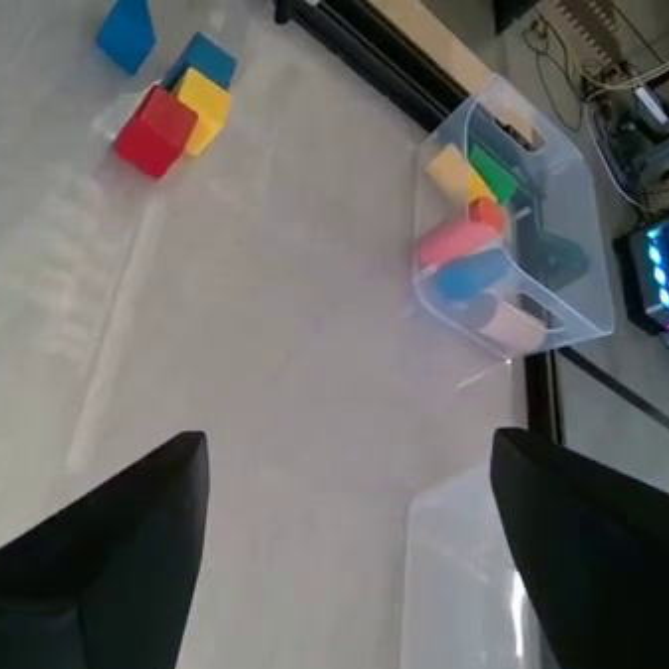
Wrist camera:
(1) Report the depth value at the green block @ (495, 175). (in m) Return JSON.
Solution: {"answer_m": 0.551}
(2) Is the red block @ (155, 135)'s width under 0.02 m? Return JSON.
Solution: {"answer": false}
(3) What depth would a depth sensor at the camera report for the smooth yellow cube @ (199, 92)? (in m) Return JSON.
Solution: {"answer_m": 0.359}
